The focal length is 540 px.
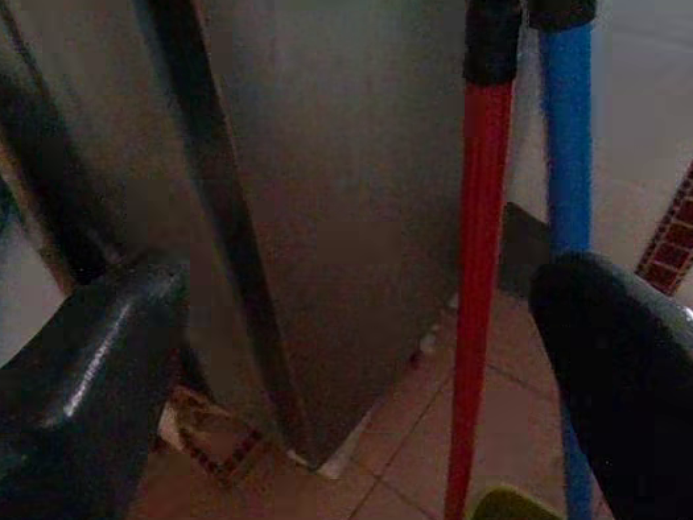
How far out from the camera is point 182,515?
0.845 metres

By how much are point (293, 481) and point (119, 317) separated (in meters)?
0.883

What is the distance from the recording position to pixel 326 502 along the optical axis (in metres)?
0.858

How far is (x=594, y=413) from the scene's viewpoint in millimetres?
83

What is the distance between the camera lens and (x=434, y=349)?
1.032m

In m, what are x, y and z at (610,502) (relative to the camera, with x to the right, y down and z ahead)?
(0.038, 0.035, 0.080)

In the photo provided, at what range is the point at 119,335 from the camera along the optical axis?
0.069 m

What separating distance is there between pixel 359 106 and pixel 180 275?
42.4cm

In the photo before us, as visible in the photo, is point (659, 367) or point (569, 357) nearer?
point (659, 367)

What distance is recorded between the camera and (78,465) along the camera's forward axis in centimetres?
6.0

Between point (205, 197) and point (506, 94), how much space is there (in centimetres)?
27.3

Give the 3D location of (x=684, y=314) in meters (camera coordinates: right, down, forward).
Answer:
(0.046, 0.007, 0.075)

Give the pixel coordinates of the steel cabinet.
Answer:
(330, 192)

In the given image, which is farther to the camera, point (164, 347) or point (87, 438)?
point (164, 347)

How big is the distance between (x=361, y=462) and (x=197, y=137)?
2.223ft

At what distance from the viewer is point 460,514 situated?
0.608 metres

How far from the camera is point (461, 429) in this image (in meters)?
0.463

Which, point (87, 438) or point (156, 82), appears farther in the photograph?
point (156, 82)
